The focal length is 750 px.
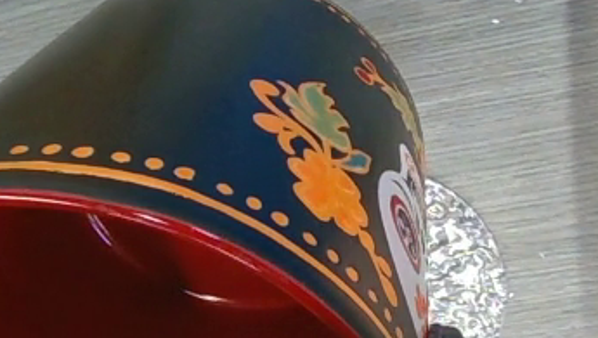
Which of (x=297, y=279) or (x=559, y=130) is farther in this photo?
(x=559, y=130)

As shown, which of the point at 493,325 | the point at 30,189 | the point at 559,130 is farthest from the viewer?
the point at 493,325

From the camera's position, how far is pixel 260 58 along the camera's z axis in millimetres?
139

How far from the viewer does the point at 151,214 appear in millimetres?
97

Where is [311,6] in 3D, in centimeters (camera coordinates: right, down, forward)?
(0.3, -3.4, 16.6)

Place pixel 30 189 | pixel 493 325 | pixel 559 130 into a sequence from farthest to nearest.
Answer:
1. pixel 493 325
2. pixel 559 130
3. pixel 30 189

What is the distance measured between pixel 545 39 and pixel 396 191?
0.190 m

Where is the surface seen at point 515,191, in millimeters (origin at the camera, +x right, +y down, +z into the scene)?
(94, 9, 316)

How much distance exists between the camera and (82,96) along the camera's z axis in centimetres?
12.1

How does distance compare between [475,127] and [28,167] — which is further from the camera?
[475,127]

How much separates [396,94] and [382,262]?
0.060 metres

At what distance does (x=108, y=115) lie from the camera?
0.377ft

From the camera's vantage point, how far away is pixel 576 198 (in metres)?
0.310

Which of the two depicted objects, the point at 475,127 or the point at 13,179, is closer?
the point at 13,179

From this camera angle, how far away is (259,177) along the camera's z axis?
11.0cm

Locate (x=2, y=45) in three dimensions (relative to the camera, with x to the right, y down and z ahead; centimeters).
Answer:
(-12.4, -5.1, 35.1)

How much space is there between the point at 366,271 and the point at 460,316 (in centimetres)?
23.7

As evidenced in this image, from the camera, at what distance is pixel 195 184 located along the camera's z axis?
0.339ft

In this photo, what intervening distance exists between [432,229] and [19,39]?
0.194 m

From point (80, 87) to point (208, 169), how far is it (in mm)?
30

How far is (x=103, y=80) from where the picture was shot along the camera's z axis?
0.126 m

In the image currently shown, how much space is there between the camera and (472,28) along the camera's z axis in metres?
0.304

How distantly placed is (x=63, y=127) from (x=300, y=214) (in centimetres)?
3.5
